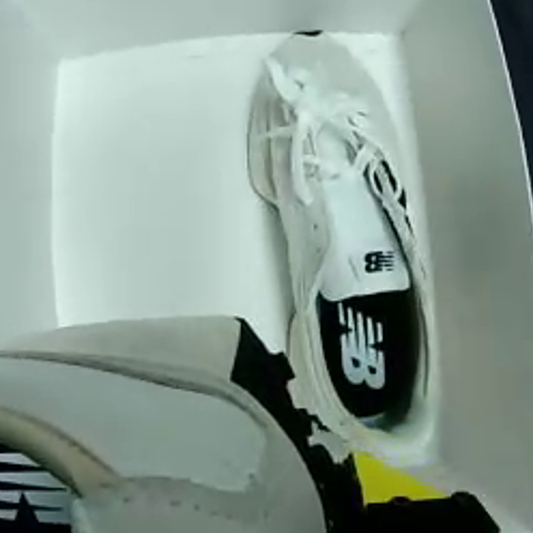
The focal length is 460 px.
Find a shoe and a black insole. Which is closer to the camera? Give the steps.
Shoe: at (321, 136), depth ≈ 25.7 cm
Black insole: at (368, 334), depth ≈ 30.3 cm
Comparison: 25.7 < 30.3
Closer: shoe
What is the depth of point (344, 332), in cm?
30.1
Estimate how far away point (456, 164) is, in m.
0.291
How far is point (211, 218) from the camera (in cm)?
33.0
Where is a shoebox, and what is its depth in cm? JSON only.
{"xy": [102, 200], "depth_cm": 31.9}
